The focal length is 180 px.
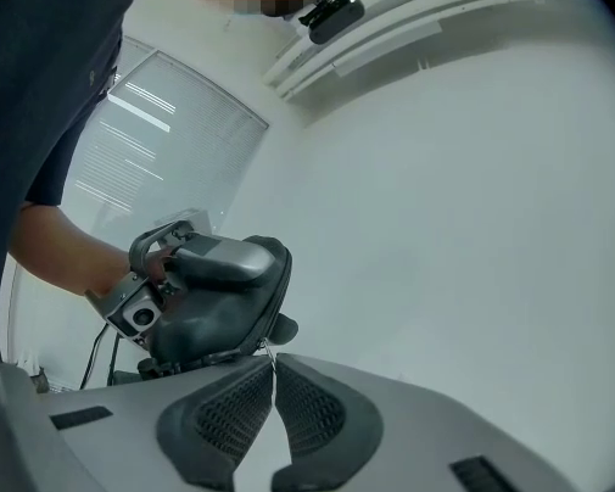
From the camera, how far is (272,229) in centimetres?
119.3

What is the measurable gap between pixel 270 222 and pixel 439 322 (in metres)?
1.083

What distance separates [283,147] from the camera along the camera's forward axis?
4.986 feet

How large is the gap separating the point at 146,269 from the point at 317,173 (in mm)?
1148

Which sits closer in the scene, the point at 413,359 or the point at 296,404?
the point at 296,404

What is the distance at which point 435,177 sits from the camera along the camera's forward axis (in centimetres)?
60.0

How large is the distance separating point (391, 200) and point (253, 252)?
27.91 inches

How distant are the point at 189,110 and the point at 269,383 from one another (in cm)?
165.2

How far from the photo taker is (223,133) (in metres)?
1.204

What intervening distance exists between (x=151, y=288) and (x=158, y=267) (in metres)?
0.020

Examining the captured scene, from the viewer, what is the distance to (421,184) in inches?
24.71

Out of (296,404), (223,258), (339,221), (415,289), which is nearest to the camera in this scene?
(296,404)

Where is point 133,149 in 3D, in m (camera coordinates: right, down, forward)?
(-1.087, -0.671, 0.809)

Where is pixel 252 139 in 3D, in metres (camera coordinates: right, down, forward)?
(-0.419, -0.880, 1.360)

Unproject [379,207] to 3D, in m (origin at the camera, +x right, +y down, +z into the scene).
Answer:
(0.284, -0.152, 0.717)

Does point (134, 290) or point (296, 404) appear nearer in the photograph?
point (296, 404)

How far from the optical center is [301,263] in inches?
33.95

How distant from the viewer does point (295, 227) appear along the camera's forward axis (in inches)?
40.76

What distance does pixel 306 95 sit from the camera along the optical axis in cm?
169.1

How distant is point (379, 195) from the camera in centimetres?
74.2

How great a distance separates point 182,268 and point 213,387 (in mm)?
86

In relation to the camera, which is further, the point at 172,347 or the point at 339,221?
the point at 339,221

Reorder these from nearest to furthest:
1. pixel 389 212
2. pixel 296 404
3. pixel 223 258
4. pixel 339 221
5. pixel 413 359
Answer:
pixel 296 404, pixel 223 258, pixel 413 359, pixel 389 212, pixel 339 221
